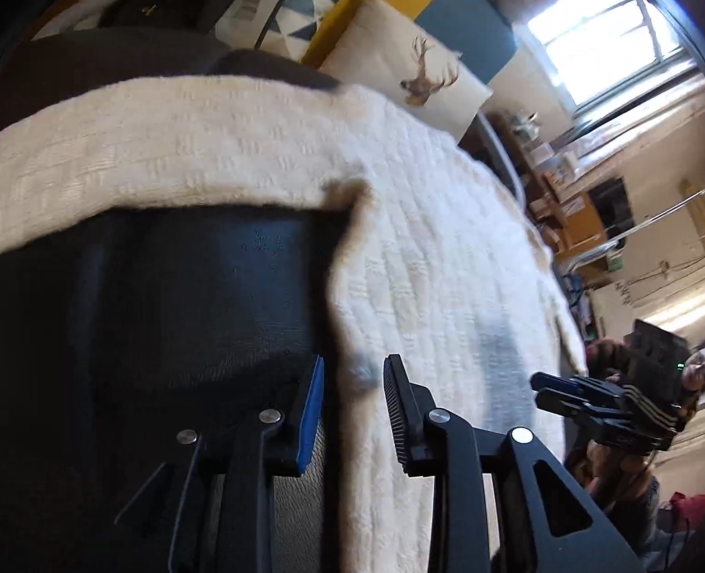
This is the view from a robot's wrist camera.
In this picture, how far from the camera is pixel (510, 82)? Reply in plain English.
862 mm from the camera.
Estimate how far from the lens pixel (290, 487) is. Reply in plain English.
About 86 mm from the camera.
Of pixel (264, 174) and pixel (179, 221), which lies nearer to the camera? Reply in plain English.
Pixel (179, 221) sits closer.
